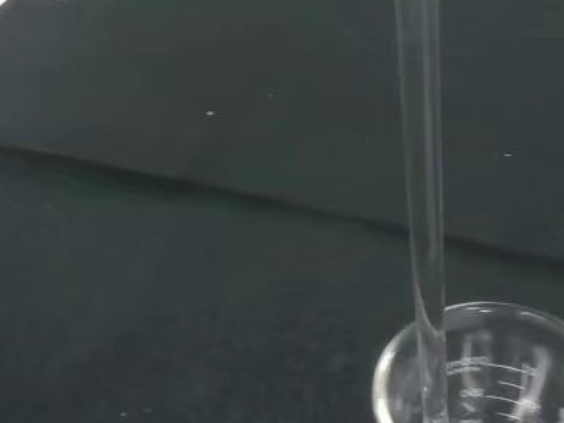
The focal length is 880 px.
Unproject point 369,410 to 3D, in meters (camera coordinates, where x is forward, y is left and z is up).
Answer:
(0.367, -0.036, -0.082)

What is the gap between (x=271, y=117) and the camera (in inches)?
20.70

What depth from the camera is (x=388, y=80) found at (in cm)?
54.2

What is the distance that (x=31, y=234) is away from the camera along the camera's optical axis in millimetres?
470

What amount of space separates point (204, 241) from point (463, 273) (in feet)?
0.429

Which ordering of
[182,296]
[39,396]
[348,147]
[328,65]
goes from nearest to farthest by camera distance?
[39,396]
[182,296]
[348,147]
[328,65]

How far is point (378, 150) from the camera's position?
492 millimetres

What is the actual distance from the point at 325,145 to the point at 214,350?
0.504 ft

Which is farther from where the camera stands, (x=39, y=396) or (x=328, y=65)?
(x=328, y=65)

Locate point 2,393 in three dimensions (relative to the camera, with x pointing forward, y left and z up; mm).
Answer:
(393, 124, -81)

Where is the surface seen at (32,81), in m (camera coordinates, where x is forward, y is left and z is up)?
(0.585, 0.166, 0.087)

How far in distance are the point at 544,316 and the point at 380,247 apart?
0.175 metres

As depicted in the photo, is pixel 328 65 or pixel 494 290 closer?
pixel 494 290

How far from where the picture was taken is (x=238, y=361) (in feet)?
1.286

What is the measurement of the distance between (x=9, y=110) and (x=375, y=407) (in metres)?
0.389

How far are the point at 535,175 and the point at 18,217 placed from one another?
27.8 cm

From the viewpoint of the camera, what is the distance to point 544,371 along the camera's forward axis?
0.273 metres

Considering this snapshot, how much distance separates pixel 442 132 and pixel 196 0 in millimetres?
238

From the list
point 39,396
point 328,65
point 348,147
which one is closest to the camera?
point 39,396

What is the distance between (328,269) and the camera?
1.404 feet

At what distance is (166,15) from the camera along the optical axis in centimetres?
63.2

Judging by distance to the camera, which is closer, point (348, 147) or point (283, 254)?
point (283, 254)

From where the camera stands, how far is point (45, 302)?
1.414ft
